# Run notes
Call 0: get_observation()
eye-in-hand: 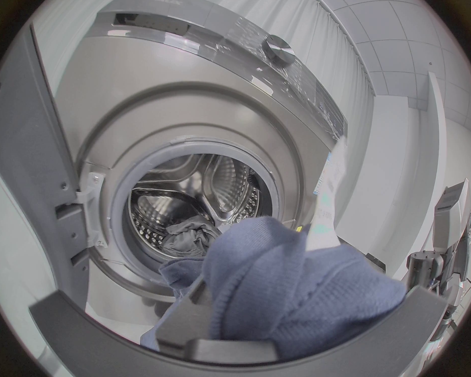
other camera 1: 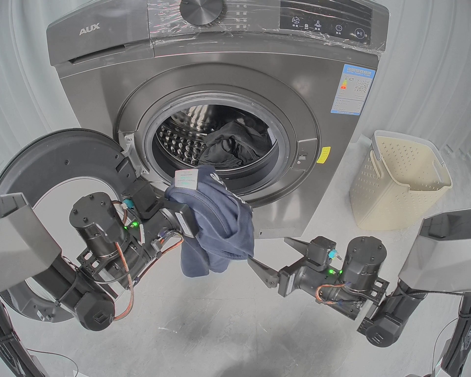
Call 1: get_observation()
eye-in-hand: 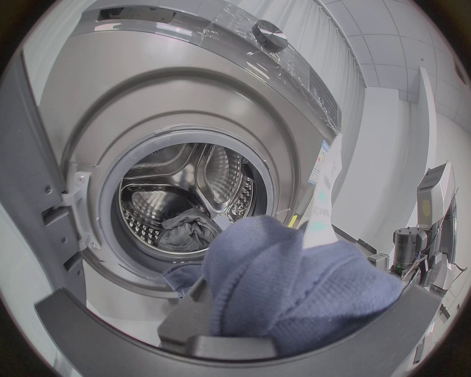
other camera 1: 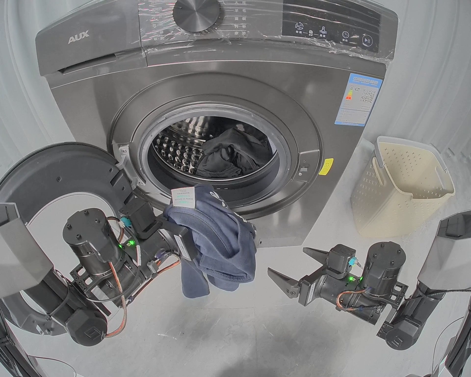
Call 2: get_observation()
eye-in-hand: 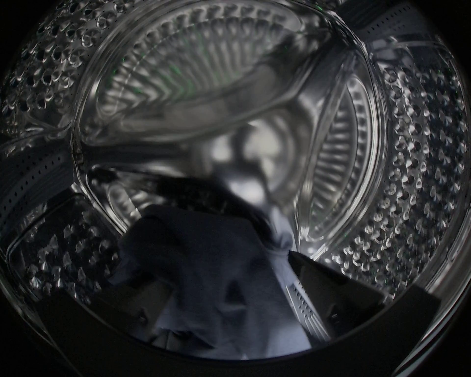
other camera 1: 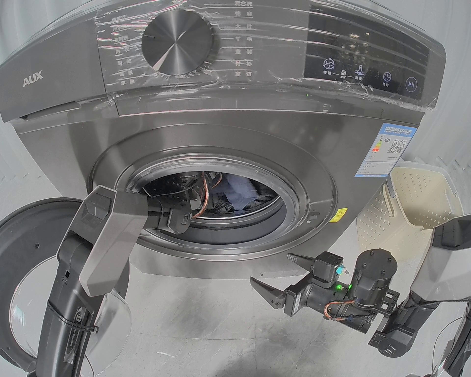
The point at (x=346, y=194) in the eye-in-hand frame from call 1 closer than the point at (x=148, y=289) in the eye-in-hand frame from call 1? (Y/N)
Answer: N
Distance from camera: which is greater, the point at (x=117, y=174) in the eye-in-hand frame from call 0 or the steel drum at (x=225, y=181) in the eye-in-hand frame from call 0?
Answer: the steel drum at (x=225, y=181) in the eye-in-hand frame from call 0
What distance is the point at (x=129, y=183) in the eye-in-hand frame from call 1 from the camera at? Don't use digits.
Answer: thirty-six centimetres
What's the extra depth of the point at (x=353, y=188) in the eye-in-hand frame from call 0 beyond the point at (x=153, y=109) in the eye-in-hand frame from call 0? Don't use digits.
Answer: one hundred sixty-two centimetres
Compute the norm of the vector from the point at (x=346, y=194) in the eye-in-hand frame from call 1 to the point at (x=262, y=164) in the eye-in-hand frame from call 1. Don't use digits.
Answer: two hundred forty-five centimetres
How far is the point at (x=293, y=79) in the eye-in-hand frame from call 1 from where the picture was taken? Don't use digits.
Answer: fifteen centimetres
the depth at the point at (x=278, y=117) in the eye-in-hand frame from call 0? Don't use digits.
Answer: nineteen centimetres
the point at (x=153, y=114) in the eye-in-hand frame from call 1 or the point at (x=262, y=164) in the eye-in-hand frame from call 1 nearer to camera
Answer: the point at (x=153, y=114) in the eye-in-hand frame from call 1
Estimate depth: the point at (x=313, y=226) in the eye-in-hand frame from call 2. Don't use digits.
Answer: twenty centimetres
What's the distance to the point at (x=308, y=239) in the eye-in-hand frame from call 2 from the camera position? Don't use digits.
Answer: twenty-one centimetres
